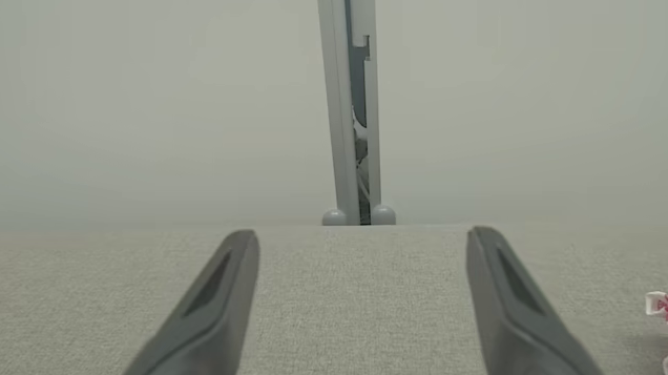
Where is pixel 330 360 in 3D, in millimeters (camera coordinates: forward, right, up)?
(328, -2, -111)

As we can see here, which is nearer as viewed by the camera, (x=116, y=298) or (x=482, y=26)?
(x=116, y=298)

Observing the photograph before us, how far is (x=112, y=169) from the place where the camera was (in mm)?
807

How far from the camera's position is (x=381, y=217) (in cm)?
80.8

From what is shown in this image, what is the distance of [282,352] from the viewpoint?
0.337 metres

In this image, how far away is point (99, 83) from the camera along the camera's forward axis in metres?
0.752

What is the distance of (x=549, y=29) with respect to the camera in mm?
674

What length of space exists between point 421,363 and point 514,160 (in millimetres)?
506

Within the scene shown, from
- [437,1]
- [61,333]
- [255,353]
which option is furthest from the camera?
[437,1]

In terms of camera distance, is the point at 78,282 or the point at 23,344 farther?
the point at 78,282

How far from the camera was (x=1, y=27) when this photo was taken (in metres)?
0.728

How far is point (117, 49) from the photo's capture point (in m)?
0.732

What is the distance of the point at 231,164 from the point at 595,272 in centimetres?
54.1

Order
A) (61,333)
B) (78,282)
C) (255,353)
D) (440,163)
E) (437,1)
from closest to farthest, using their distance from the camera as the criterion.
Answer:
(255,353)
(61,333)
(78,282)
(437,1)
(440,163)

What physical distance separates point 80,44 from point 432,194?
54.7 cm

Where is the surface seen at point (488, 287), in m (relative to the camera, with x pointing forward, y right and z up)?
(0.092, 0.028, -0.018)

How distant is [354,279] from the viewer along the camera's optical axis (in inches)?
16.20

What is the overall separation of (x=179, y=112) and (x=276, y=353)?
513 millimetres

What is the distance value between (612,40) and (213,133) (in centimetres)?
56.7

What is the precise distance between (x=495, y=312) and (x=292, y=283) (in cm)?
33.7

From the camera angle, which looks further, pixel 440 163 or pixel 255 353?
pixel 440 163

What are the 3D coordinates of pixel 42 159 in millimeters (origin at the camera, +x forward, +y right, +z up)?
(806, -443, 43)

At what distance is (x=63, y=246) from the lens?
1.693 feet
